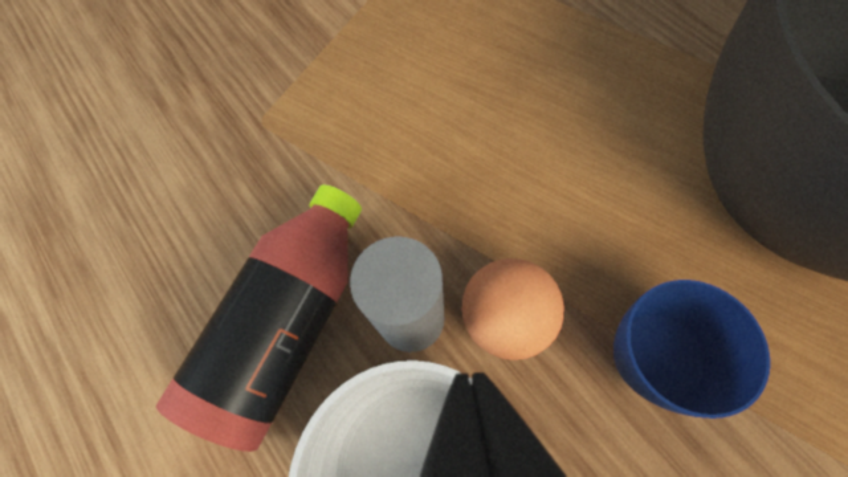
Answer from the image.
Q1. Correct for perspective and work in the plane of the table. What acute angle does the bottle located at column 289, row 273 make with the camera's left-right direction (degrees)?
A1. 65 deg

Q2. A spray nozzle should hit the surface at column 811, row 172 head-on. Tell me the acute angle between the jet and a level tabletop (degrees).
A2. 3 deg

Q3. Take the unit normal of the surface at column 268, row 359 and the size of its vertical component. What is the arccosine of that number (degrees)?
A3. 43 deg

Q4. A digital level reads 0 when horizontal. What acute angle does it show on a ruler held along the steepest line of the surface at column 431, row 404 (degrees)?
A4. 0 deg

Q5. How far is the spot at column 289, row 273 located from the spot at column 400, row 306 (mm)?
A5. 76mm

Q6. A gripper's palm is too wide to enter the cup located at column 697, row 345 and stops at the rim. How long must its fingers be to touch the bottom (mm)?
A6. 44mm

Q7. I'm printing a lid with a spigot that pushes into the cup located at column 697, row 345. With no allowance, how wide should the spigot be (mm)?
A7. 64mm

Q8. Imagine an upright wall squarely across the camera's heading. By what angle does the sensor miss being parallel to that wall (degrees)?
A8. 68 deg

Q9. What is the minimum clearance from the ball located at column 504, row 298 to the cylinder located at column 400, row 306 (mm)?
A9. 10mm

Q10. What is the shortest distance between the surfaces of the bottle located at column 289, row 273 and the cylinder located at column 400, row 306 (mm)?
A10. 20mm

